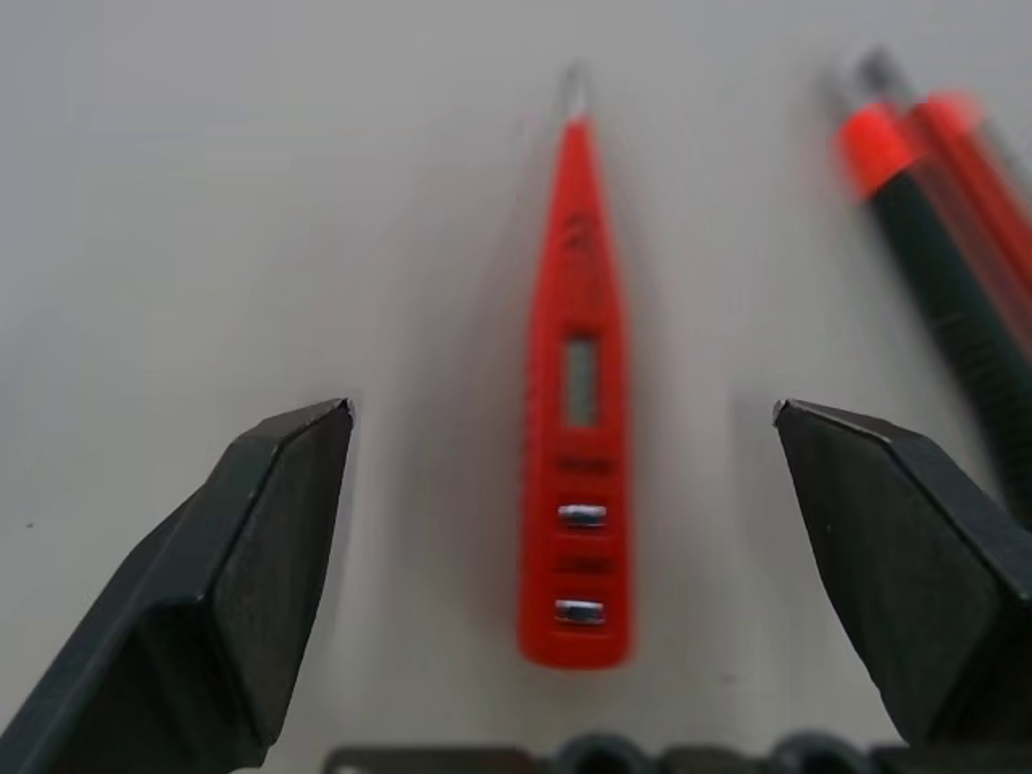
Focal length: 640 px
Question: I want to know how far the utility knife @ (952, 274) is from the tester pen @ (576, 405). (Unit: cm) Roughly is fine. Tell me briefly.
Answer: The estimated distance from the tester pen @ (576, 405) to the utility knife @ (952, 274) is 8 centimeters.

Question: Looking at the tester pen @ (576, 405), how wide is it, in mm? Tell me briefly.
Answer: The width of the tester pen @ (576, 405) is 16 millimeters.

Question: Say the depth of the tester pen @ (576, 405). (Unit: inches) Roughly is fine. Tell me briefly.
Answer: The z-distance from the camera to the tester pen @ (576, 405) is 4 inches.

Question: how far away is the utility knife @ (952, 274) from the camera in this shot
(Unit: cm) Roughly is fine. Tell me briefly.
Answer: The distance between the lens and the utility knife @ (952, 274) is 12 centimeters.

